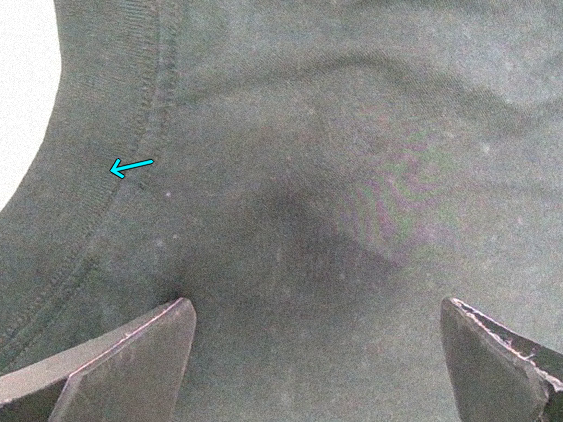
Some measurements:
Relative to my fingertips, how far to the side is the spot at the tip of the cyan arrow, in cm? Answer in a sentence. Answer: My estimate is 6.3 cm left.
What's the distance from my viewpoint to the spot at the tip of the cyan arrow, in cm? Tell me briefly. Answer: Looks like 13.3 cm.
